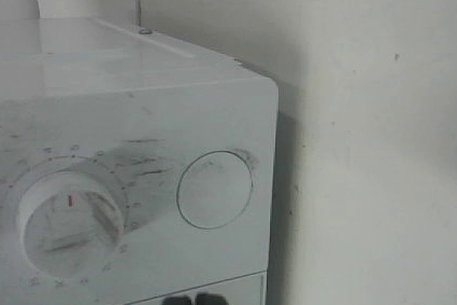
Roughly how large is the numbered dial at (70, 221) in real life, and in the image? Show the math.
Actual size: about 3.5 cm
Edges: (22, 242), (115, 202)
Apparent size = sqrt((115 - 22)^2 + (242 - 202)^2) = 101 px
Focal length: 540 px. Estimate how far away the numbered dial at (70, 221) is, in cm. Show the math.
Depth = focal length * actual size / apparent size = 540 * 3.5 / 101 = 18.7 cm
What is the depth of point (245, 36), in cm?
28.5
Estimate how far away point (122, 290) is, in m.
0.23
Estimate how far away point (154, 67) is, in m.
0.25
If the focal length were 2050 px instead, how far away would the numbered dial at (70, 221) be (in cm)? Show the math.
Depth = focal length * actual size / apparent size = 2050 * 3.5 / 101 = 71.0 cm
